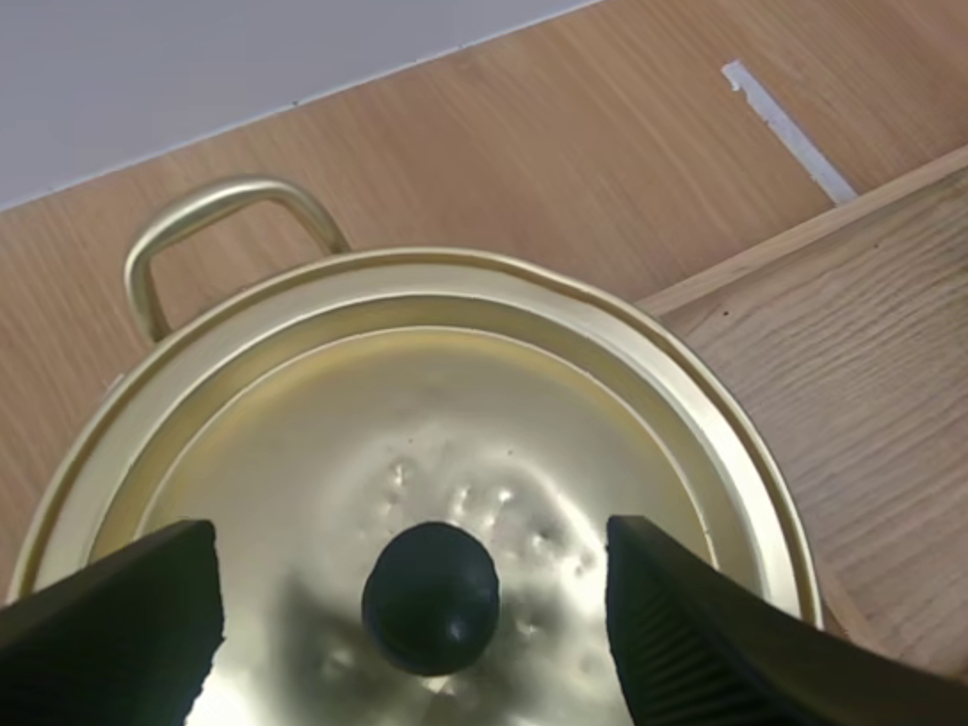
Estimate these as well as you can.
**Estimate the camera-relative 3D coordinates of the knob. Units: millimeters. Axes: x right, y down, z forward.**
[-10, 39, 122]

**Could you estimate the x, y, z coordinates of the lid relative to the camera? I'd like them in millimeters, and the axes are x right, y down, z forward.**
[6, 11, 164]

